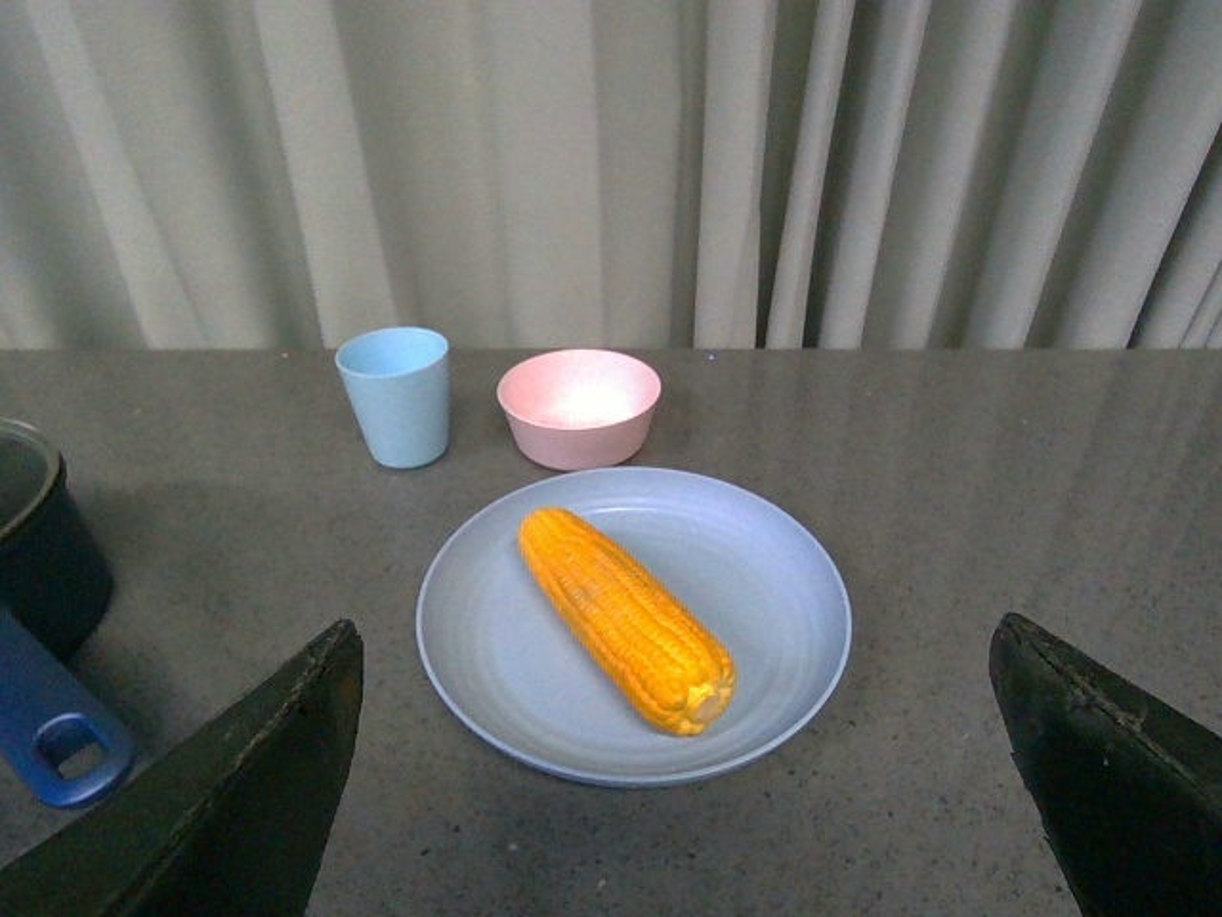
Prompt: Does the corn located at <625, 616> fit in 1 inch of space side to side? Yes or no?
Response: no

